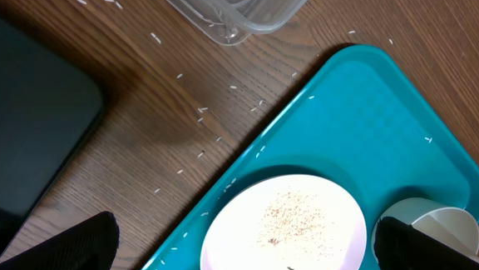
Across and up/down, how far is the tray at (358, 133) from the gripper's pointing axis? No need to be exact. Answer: Right: 12 centimeters and down: 6 centimeters
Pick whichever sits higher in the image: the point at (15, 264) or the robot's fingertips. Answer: The robot's fingertips
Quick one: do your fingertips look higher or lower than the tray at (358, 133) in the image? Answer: Lower
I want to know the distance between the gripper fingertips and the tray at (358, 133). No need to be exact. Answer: About 24 centimeters
